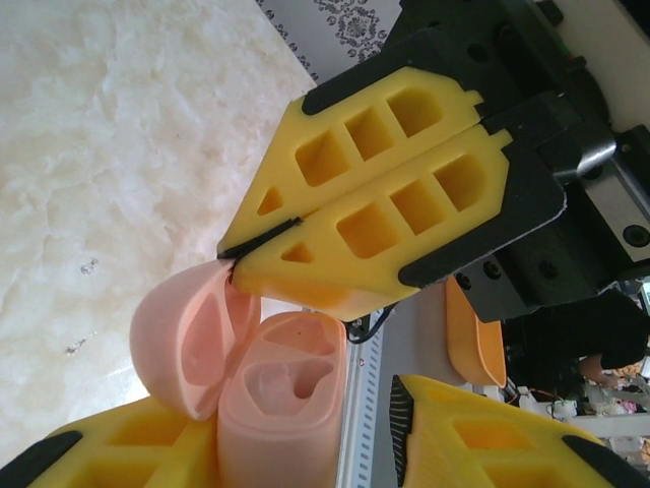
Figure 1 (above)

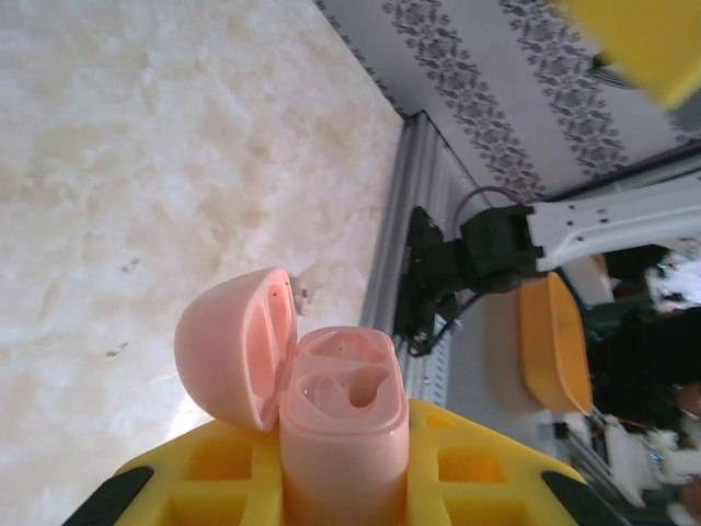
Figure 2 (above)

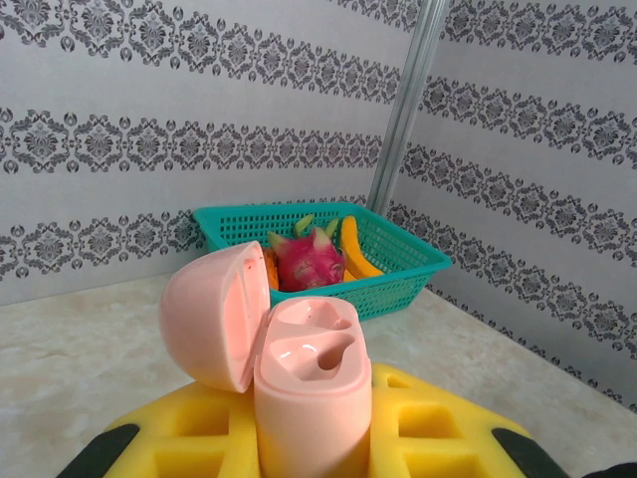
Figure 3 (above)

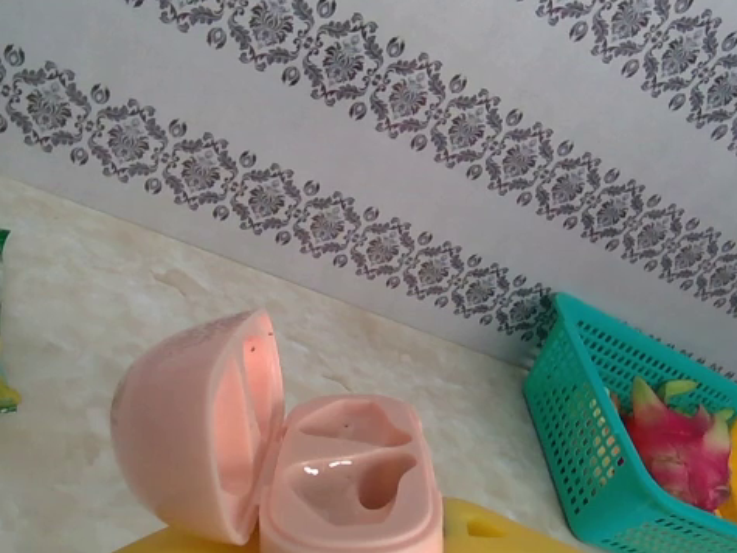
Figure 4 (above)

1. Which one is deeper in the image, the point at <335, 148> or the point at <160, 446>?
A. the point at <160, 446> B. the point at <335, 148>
B.
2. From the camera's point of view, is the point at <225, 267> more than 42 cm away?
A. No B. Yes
B.
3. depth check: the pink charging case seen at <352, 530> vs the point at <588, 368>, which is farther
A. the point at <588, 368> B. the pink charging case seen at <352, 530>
A.
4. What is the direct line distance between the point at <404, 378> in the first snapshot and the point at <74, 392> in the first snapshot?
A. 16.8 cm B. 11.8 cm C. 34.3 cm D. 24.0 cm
D.
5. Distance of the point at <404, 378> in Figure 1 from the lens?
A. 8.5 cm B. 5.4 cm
A.
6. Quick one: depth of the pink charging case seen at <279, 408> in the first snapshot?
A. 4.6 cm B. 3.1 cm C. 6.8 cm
C.
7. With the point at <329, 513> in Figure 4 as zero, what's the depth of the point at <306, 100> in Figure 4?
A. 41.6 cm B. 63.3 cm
A.
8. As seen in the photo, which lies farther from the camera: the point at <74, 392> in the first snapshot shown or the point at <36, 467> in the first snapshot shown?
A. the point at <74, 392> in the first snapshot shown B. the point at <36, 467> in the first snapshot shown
A.
